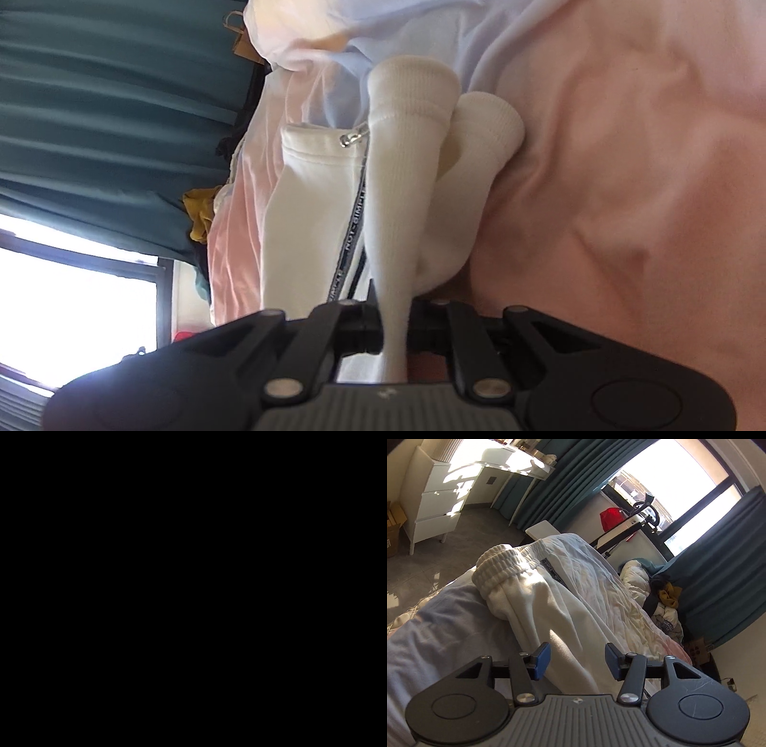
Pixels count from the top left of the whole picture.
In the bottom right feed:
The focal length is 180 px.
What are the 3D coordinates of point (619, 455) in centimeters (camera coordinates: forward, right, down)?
(118.0, 37.7, -139.5)

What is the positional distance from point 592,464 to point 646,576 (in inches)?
46.81

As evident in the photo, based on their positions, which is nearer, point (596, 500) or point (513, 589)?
point (513, 589)

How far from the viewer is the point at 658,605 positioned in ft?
4.379

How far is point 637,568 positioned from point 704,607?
3.298 feet

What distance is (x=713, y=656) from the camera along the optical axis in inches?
69.74

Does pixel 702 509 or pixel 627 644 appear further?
pixel 702 509

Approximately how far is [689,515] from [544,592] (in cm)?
194.3

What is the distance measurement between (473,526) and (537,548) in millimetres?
1395

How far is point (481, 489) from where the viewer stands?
1264 millimetres

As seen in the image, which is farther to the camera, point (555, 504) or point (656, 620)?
point (555, 504)

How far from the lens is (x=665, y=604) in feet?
4.458

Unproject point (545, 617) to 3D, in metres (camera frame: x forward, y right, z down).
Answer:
(0.264, -0.051, 0.019)

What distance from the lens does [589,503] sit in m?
1.565

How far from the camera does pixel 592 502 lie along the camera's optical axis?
155.1 centimetres

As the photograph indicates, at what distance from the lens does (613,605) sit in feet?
2.072

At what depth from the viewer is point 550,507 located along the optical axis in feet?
5.229

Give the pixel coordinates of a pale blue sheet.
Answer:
(446, 629)
